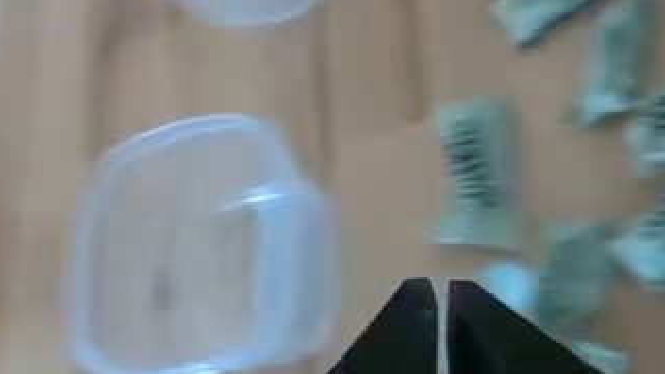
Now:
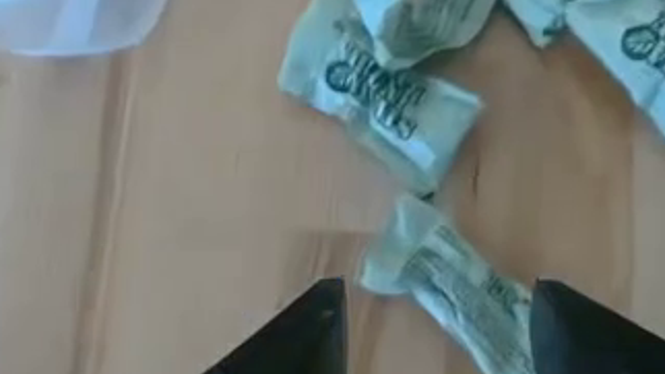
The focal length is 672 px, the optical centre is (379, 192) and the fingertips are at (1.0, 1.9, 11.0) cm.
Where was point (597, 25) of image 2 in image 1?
out of view
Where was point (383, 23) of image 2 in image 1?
[524, 307]
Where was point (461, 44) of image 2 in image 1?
[590, 307]
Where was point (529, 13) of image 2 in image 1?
[639, 268]
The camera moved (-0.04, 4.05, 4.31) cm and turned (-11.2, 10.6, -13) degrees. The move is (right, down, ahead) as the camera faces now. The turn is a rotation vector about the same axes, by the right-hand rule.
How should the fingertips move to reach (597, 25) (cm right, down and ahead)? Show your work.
In image 1: out of view, so can't triangulate
Estimated depth ~ 15.6 cm
Right of the camera = (x - centre x) * depth / focal length = (597 - 379) * 15.6 / 672 = 5.1 cm
Down from the camera = (y - centre y) * depth / focal length = (25 - 192) * 15.6 / 672 = -3.9 cm
Offset = (right, down, depth) - fingertips = (5.1, -3.9, 15.6) - (1.0, 1.9, 11.0) = (4.1, -5.8, 4.6) cm
Between the fingers? no
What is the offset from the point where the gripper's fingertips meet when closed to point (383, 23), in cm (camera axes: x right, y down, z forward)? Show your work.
In image 1: (524, 307)
Lens distortion: small
With the camera's turn undone = (524, 307) rotated by (11.2, -10.6, 13) degrees = (383, 189)
Disparity in y = 189 - 23 = 166 px
Pixels from centre = 189 - 192 = -3 px
Depth = (focal length * move down - pixels from centre * move ahead) / disparity = (672 * 4.05 - (-3) * 4.31) / 166 = (2721.6 - (-12.93)) / 166 = 2734.53 / 166 = 16.5 cm
Right of the camera = (x - centre x) * depth / focal length = (383 - 379) * 16.5 / 672 = 0.1 cm
Down from the camera = (y - centre y) * depth / focal length = (23 - 192) * 16.5 / 672 = -4.1 cm
Offset = (right, down, depth) - fingertips = (0.1, -4.1, 16.5) - (1.0, 1.9, 11.0) = (-0.9, -6.0, 5.5) cm
Between the fingers? no
